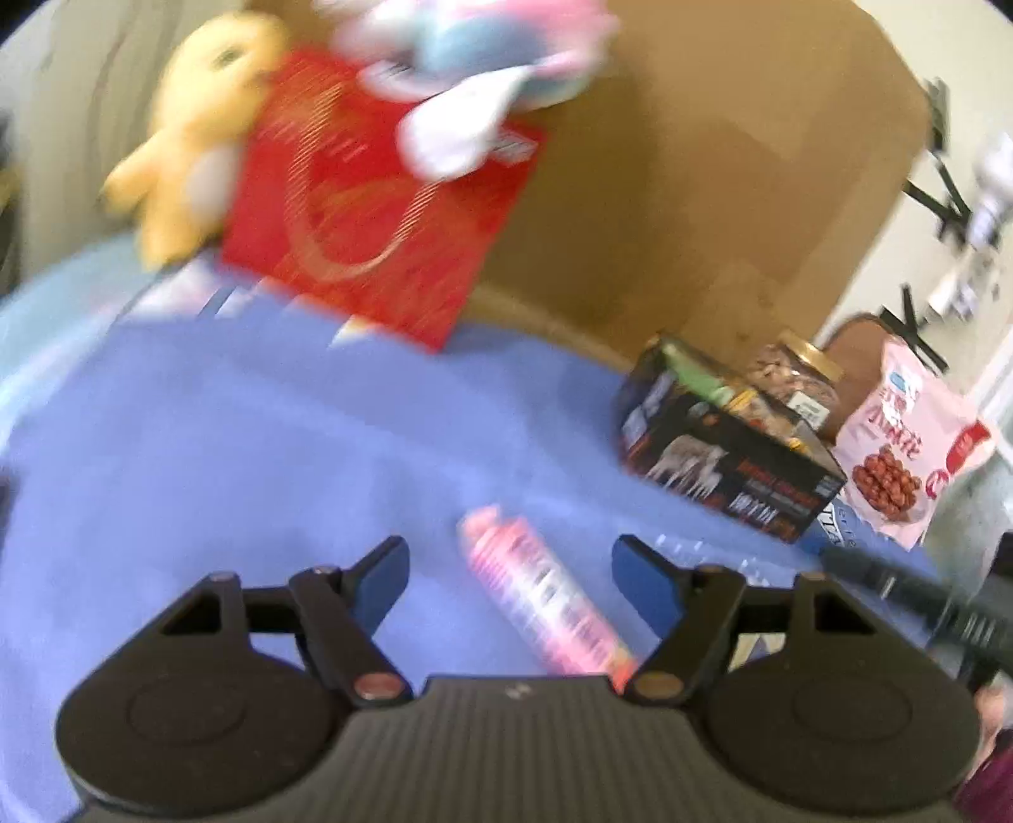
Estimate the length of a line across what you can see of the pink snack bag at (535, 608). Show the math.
Real span ≈ 3.5 cm
Edges: (514, 626), (573, 580)
Span in pixels = sqrt((573 - 514)^2 + (626 - 580)^2) = 75 px
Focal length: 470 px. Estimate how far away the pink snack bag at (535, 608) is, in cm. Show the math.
Depth = focal length * real span / span in pixels = 470 * 3.5 / 75 = 21.9 cm
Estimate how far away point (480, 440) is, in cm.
30.0
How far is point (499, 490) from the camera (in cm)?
27.2
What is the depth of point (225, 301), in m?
0.280
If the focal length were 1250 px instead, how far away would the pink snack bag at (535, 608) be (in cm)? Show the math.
Depth = focal length * real span / span in pixels = 1250 * 3.5 / 75 = 58.3 cm
